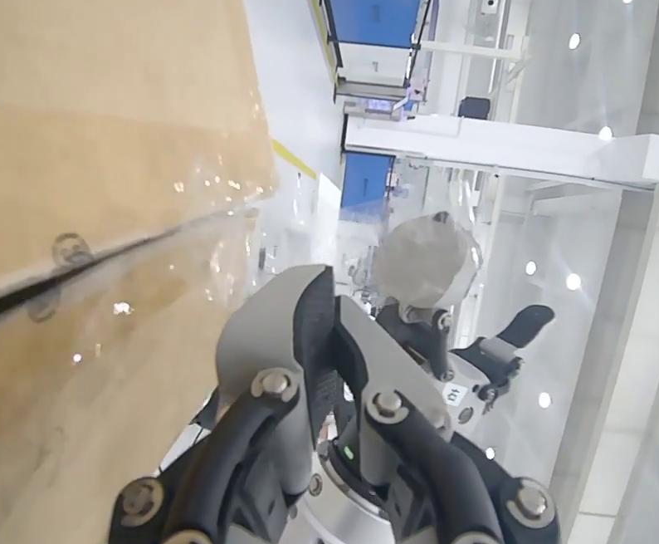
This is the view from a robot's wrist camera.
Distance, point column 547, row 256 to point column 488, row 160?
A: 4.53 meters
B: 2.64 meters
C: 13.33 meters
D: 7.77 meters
B
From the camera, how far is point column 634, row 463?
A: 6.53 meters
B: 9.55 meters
A
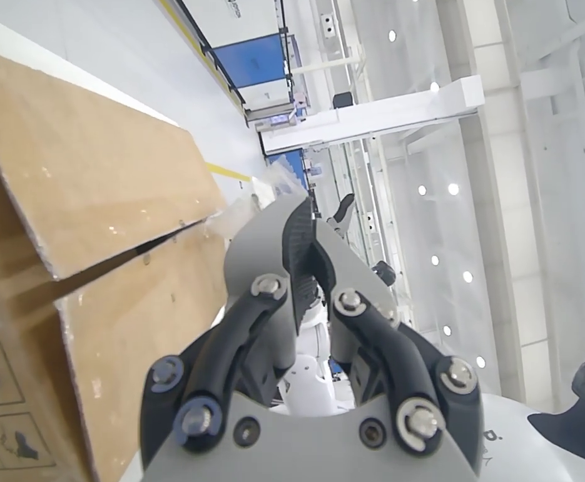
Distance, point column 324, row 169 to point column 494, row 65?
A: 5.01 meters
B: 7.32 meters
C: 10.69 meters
A
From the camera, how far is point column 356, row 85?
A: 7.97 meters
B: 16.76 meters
A
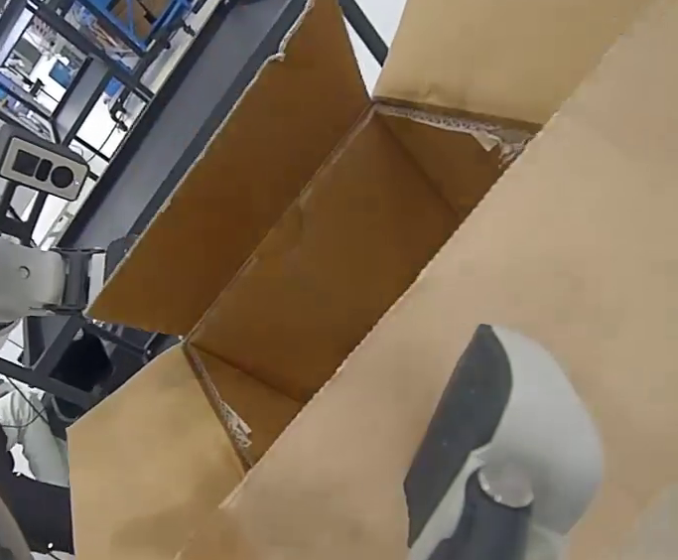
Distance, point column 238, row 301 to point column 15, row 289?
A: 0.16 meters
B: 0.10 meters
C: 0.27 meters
A
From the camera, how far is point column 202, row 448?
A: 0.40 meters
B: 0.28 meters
B
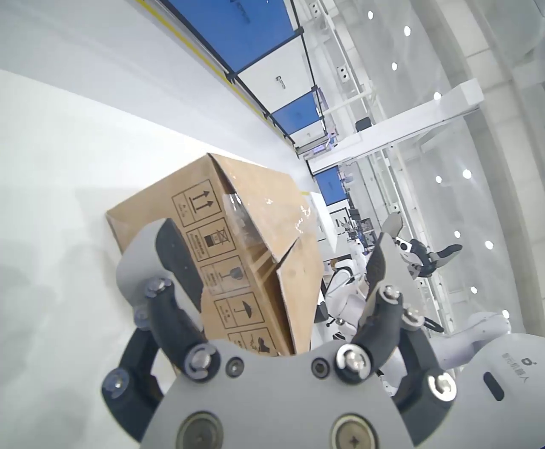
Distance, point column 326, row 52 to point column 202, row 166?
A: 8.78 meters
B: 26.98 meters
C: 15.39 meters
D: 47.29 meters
A
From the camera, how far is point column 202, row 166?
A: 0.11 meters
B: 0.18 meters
B
